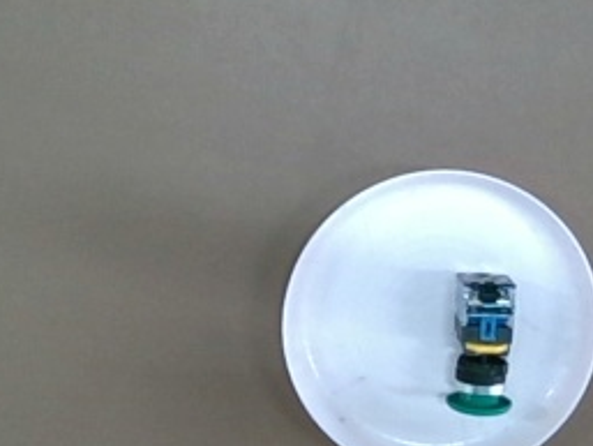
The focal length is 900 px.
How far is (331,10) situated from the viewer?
0.515 m

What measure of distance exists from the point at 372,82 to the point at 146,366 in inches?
8.60

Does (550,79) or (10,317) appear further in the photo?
(10,317)

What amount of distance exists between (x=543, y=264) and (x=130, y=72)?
10.46 inches

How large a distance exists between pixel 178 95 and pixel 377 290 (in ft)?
0.533

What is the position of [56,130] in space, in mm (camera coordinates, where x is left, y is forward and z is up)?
(140, 533, 54)

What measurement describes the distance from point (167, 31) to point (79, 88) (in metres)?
0.061

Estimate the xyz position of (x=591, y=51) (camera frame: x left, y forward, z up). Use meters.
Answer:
(-0.171, 0.509, 0.098)

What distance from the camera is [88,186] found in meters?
0.536

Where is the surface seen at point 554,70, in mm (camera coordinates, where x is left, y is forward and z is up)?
(-150, 511, 88)

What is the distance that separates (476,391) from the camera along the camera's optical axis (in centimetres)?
50.8

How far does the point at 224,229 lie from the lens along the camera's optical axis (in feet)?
1.754

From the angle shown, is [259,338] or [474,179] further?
[259,338]

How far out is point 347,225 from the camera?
52.2 centimetres

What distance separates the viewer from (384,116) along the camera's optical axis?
1.708ft

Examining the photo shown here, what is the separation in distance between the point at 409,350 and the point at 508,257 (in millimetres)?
81

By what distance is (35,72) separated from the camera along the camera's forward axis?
529mm

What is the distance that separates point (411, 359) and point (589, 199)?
14.2 cm

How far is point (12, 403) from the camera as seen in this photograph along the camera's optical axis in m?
0.556

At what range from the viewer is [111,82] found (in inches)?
20.75
